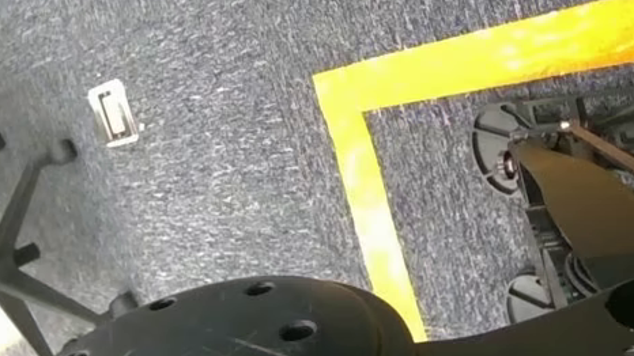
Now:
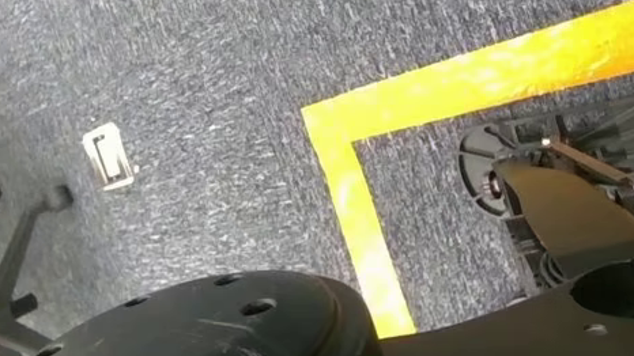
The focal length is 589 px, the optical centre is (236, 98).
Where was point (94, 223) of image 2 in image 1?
[97, 178]
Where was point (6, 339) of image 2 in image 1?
[9, 286]
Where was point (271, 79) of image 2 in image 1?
[283, 44]
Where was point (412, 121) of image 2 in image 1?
[426, 94]
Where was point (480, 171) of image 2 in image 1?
[495, 150]
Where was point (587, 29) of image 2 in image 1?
[616, 10]
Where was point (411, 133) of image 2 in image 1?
[424, 107]
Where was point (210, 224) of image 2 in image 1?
[214, 186]
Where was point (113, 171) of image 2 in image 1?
[118, 128]
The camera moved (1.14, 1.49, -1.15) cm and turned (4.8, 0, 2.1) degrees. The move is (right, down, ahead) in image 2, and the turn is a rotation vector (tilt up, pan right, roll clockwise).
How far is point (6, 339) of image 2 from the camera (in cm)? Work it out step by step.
Match in image 1: (9, 286)
Lens distortion: small
Corrected for the turn = (9, 286) rotated by (-4.8, 0, -2.1) degrees = (10, 351)
Parallax in y = 351 − 339 = 12 px
Pixels from centre = 351 − 98 = 253 px
Depth = (focal length × move down − pixels from centre × move ahead) / parallax = (589 × 1.49 − 253 × (-1.15)) / 12 = (877.61 − (-290.95)) / 12 = 1168.56 / 12 = 97.4 cm
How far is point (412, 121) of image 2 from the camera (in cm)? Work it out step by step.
Match in image 1: (426, 94)
Lens distortion: small
Corrected for the turn = (426, 94) rotated by (-4.8, 0, -2.1) degrees = (427, 136)
Parallax in x = 427 − 412 = 15 px
Pixels from centre = 427 − 236 = 191 px
Depth = (focal length × move right − pixels from centre × move ahead) / parallax = (589 × 1.14 − 191 × (-1.15)) / 15 = (671.46 − (-219.65)) / 15 = 891.11 / 15 = 59.4 cm
